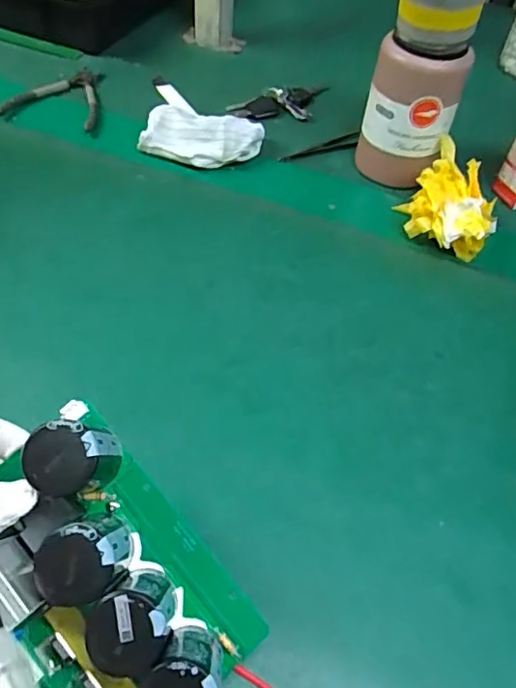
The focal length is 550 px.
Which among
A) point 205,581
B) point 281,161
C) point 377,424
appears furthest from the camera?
point 281,161

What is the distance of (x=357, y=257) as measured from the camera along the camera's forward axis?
0.526 meters

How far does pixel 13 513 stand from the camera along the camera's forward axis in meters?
0.255

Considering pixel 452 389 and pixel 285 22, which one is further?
pixel 285 22

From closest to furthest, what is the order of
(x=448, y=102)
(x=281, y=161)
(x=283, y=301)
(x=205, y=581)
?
(x=205, y=581) < (x=283, y=301) < (x=448, y=102) < (x=281, y=161)

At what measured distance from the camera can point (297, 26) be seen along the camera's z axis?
84.6 cm

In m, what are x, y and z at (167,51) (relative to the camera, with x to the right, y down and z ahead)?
(-0.126, -0.406, 0.769)

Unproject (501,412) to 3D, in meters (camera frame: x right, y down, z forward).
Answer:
(0.188, 0.052, 0.426)

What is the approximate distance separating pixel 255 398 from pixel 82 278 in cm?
18.8

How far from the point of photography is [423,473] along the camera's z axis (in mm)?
392

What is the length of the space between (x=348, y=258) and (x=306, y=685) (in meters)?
0.353

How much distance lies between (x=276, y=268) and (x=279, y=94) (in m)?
0.295

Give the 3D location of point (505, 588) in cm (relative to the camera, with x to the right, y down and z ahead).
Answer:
(15.3, 15.1, 34.2)

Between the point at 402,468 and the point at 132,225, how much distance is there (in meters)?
0.325

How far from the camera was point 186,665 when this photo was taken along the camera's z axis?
0.235 metres

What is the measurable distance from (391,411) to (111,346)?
0.227 meters

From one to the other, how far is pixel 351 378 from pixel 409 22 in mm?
326

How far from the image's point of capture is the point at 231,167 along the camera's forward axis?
0.595 metres

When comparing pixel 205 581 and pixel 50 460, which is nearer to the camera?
pixel 50 460

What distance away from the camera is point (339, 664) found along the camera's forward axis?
0.312 meters

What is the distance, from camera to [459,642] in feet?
1.054

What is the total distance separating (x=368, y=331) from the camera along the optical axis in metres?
0.472

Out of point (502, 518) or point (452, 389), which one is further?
point (452, 389)
